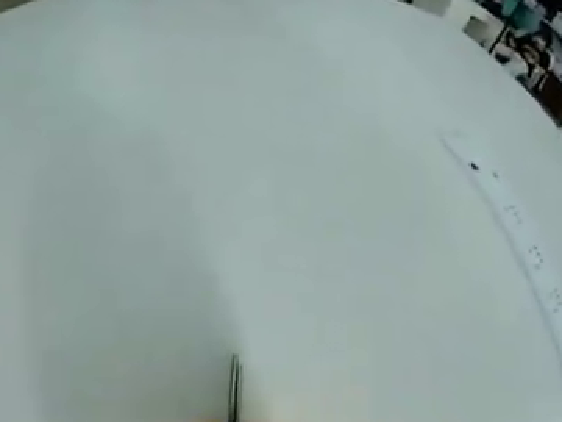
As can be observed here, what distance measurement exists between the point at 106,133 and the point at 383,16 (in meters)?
0.50

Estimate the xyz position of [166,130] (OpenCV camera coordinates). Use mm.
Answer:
(-66, -50, 186)

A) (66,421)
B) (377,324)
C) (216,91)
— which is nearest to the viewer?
(66,421)

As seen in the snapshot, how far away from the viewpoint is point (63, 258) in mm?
125

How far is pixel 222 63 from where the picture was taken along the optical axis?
24.5cm

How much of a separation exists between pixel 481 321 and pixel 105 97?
27.9 centimetres

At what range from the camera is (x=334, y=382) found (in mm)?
126

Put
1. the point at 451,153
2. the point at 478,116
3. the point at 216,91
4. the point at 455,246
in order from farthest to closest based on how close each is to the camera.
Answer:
the point at 478,116 → the point at 451,153 → the point at 216,91 → the point at 455,246

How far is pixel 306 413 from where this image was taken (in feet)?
0.38

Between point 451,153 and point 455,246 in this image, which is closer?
point 455,246

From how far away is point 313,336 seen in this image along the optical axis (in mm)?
136

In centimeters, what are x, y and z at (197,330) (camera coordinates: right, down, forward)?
(-3.3, 4.8, 12.4)

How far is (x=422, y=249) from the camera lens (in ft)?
0.60

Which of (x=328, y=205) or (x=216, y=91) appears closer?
(x=328, y=205)

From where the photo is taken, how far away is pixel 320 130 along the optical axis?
21.9 centimetres

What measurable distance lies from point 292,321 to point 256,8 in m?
0.36

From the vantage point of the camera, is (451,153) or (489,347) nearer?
(489,347)

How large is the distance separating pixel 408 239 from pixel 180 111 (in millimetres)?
158

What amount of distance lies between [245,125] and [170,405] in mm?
162

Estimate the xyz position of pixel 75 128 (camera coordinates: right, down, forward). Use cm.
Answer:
(-12.2, -5.7, 17.3)

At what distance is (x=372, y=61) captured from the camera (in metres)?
0.32

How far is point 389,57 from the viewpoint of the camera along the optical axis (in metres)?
0.35

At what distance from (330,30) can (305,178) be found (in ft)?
0.85
